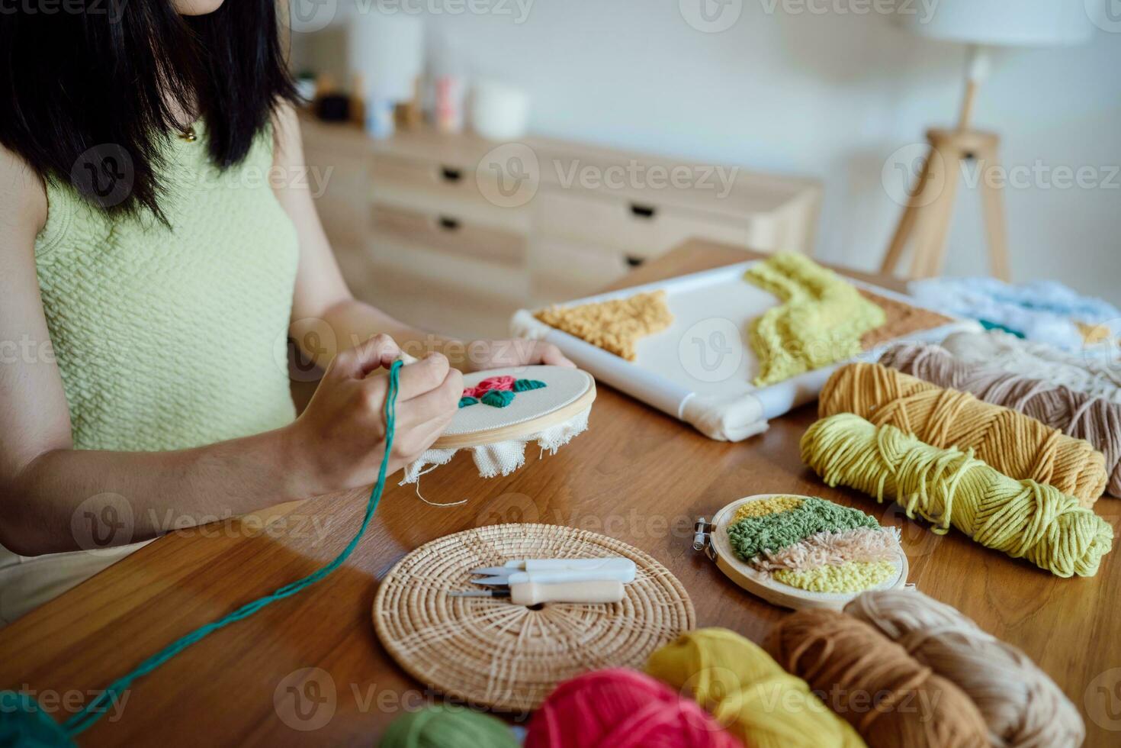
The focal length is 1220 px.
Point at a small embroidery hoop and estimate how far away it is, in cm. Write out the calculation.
Location: (762, 581)
Opposite edges: (693, 536), (901, 585)
Size in the image = sqrt((901 - 693)**2 + (585 - 536)**2) = 214 px
True size ~ 19.1 cm
Depth = focal length * true size / size in the image = 1220 * 19.1 / 214 = 108.9 cm
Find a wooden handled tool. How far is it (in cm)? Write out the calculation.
Location: (554, 591)
Opposite edges: (448, 593), (621, 591)
Size in the image = sqrt((621 - 448)**2 + (593 - 591)**2) = 173 px
True size ~ 14.8 cm
Depth = focal length * true size / size in the image = 1220 * 14.8 / 173 = 104.4 cm
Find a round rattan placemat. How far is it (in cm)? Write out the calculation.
Location: (519, 633)
Opposite edges: (374, 621), (694, 612)
Size in the image = sqrt((694 - 374)**2 + (621 - 612)**2) = 320 px
True size ~ 26.8 cm
Depth = focal length * true size / size in the image = 1220 * 26.8 / 320 = 102.2 cm
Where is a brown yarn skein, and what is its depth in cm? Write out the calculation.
Location: (966, 427)
Opposite edges: (830, 377), (1106, 478)
Size in the image = sqrt((1106 - 830)**2 + (478 - 377)**2) = 294 px
True size ~ 30.4 cm
Depth = focal length * true size / size in the image = 1220 * 30.4 / 294 = 126.1 cm
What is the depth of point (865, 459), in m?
1.245
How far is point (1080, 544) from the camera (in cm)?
113.8
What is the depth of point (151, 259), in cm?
133.6
